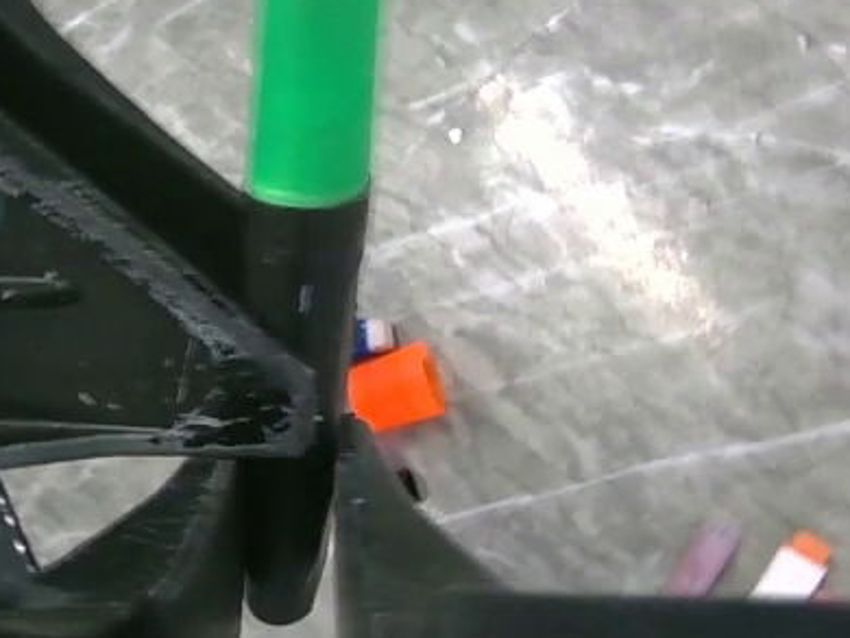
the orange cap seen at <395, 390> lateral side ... Right.
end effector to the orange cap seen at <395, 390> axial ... 0.099 metres.
